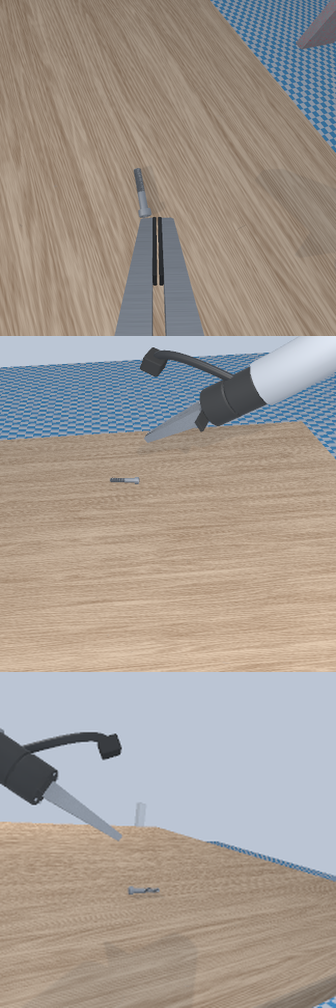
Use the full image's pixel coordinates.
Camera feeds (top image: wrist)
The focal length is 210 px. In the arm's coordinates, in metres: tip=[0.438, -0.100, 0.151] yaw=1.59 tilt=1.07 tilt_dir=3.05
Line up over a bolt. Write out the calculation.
Bolt: at (141, 194)
Where the gripper would land if it went straight down: (140, 239)
Gap right in the image: about 0.000 m
Gap up in the image: about 0.041 m
Image right, in the arm's axes = (cos(yaw), sin(yaw)) = (cos(1.59), sin(1.59)) = (-0.019, 1.000)
Image up, in the arm's axes = (-sin(yaw), cos(yaw)) = (-1.000, -0.019)
Move = gap right * image right + gap up * image up = 0.000 * (-0.019, 1.000) + 0.041 * (-1.000, -0.019) = (-0.041, -0.001) m
Target = tip + move = (0.438, -0.100) + (-0.041, -0.001) = (0.397, -0.101) m
Distance to move = sqrt((-0.041)^2 + (-0.001)^2) = 0.041 m
Lined up to begin with (within 0.02 m)? 0.041 >= 0.02, so no
